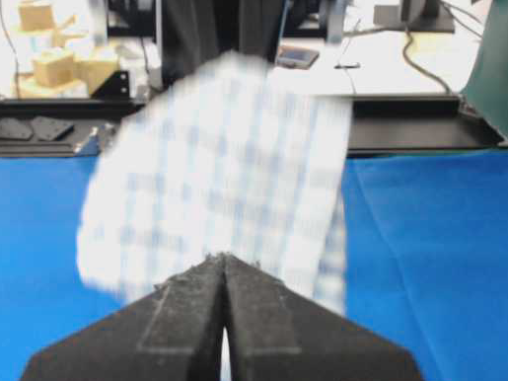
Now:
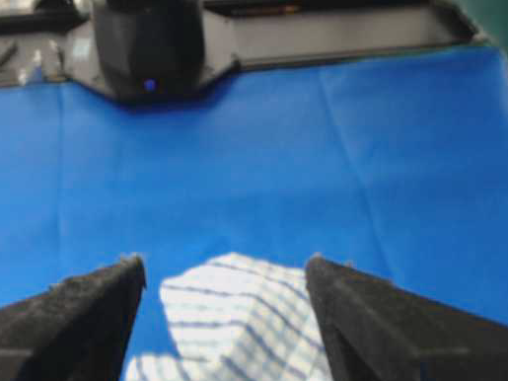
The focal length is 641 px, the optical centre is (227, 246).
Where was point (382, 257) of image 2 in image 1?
[415, 321]
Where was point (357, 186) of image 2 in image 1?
[390, 259]
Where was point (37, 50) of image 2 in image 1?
[94, 128]
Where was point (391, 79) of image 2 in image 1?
[422, 173]
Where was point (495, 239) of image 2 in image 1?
out of view
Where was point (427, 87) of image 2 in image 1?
[456, 182]
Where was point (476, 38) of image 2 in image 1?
[501, 145]
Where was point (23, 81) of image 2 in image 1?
[78, 153]
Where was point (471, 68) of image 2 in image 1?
[498, 169]
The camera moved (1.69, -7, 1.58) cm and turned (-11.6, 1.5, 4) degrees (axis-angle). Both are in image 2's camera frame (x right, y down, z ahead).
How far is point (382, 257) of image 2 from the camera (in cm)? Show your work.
In image 1: (415, 321)
Lens distortion: small
With the camera's turn undone = (415, 321) rotated by (11.6, -1.5, -4) degrees = (397, 178)
Parallax in y = 178 - 257 = -79 px
Pixels from centre = 178 - 246 = -68 px
Depth = (focal length × move down - pixels from centre × move ahead) / parallax = (641 × (-7) - (-68) × 1.58) / (-79) = (-4487 - (-107.44)) / (-79) = -4379.56 / (-79) = 55.4 cm
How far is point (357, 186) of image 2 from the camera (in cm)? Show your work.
In image 1: (390, 259)
Lens distortion: small
With the camera's turn undone = (390, 259) rotated by (11.6, -1.5, -4) degrees = (371, 117)
Parallax in y = 117 - 186 = -69 px
Pixels from centre = 117 - 246 = -129 px
Depth = (focal length × move down - pixels from centre × move ahead) / parallax = (641 × (-7) - (-129) × 1.58) / (-69) = (-4487 - (-203.82)) / (-69) = -4283.18 / (-69) = 62.1 cm
